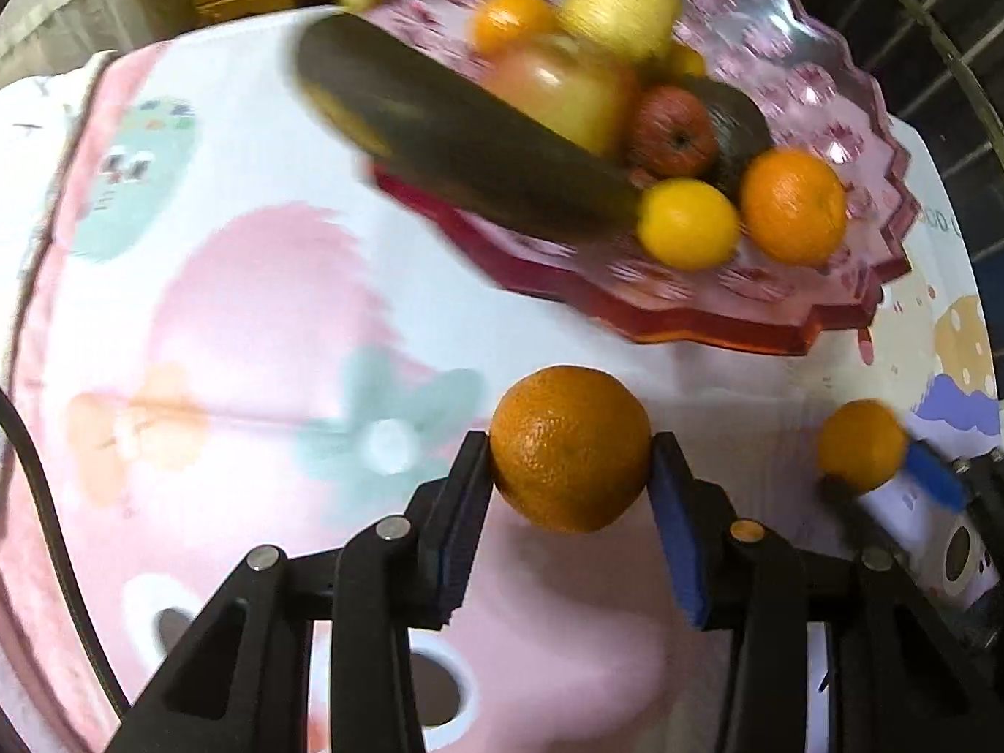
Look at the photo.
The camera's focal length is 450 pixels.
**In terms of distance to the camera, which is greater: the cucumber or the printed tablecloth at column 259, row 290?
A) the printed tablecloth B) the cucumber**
A

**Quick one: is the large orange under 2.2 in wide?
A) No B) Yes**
B

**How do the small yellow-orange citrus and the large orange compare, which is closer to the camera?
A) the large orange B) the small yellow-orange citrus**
A

